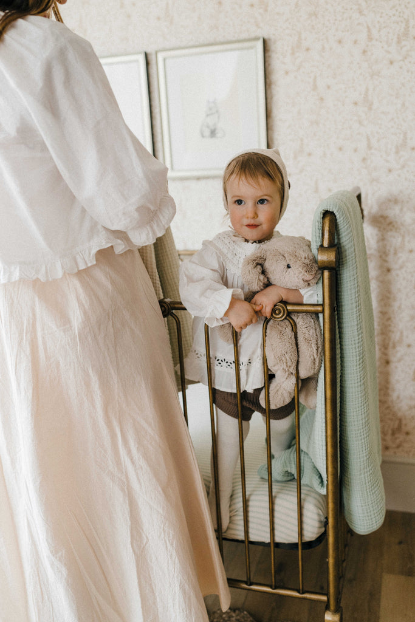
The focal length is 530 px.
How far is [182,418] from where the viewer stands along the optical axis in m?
1.05

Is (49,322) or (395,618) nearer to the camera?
(49,322)

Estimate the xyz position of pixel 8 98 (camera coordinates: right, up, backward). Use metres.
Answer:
(-0.30, 0.32, -0.79)

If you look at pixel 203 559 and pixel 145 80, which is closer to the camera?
pixel 203 559

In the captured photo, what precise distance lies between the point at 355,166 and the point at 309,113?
0.71ft

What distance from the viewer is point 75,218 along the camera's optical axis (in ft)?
2.81

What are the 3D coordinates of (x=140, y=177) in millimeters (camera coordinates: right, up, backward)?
(-105, 210, -824)

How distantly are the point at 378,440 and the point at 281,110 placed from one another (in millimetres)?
1031

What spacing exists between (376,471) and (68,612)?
2.15 feet

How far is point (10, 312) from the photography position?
87 centimetres

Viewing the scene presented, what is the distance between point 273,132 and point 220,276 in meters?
0.75

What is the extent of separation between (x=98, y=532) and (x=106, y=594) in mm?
121

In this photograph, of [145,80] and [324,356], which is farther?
[145,80]

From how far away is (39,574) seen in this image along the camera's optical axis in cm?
93

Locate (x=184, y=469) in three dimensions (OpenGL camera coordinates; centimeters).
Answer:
(-5, -33, -109)

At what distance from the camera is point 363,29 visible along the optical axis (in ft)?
4.94

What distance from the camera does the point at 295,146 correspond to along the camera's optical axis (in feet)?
5.44

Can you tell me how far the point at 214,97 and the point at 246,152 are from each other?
0.68m

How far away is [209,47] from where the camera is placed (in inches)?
65.7

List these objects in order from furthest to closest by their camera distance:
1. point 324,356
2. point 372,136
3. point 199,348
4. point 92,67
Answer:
point 372,136 > point 199,348 > point 324,356 > point 92,67

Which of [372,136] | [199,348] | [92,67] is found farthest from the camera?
[372,136]

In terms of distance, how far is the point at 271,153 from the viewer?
3.80 feet

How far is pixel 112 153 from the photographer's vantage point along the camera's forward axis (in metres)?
0.81
